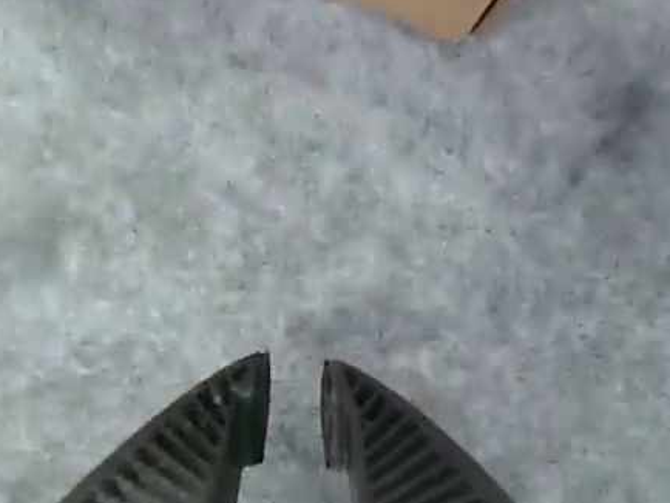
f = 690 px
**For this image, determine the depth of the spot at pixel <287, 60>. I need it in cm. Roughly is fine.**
~15 centimetres.

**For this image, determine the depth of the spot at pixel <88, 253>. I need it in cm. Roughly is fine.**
~14 centimetres.

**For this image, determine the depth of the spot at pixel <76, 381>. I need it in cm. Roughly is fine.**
~14 centimetres.

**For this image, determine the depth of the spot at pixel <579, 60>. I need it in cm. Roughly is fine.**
~15 centimetres.

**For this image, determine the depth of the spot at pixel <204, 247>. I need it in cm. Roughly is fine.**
~14 centimetres.

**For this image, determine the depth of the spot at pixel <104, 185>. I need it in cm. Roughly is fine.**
~14 centimetres.

